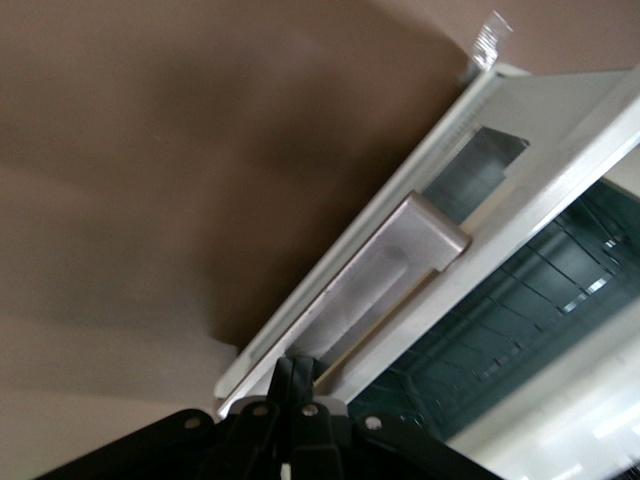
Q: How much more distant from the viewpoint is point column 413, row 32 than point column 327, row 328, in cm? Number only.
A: 3.6
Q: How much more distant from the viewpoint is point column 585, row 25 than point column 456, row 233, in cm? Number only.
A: 11.5
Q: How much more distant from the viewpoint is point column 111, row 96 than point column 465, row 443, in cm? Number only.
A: 4.3
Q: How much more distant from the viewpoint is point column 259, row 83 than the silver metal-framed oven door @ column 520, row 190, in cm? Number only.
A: 7.3
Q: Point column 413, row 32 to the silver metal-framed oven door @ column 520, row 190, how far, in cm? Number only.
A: 14.3
